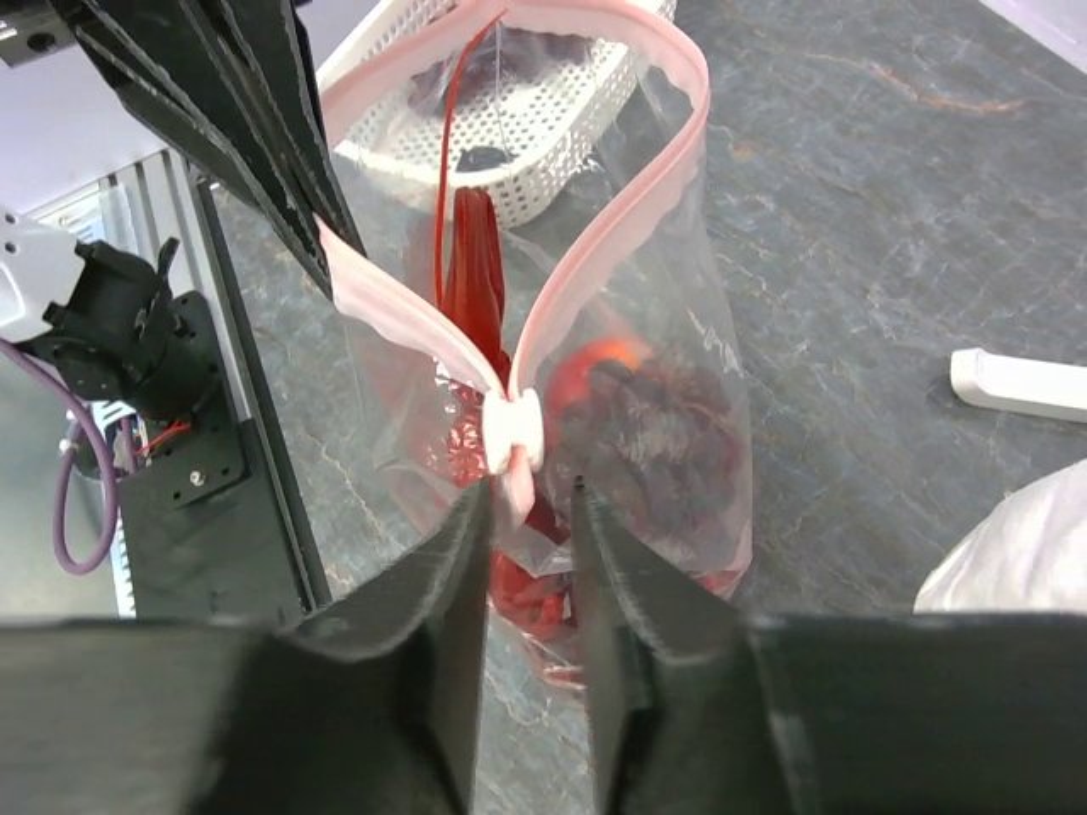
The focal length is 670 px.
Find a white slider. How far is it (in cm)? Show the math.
Pixel: (987, 381)
Edges: (1015, 412), (1023, 358)
Span in the image = √((1023 − 1015)² + (412 − 358)²) = 55 px
Actual span ≈ 3.4 cm
Distance = focal length × actual span / span in the image = 670 × 3.4 / 55 = 41.4 cm
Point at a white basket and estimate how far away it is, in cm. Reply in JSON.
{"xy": [568, 126], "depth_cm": 48.8}
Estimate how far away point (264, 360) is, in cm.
54.7
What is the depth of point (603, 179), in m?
0.566
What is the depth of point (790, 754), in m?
0.034
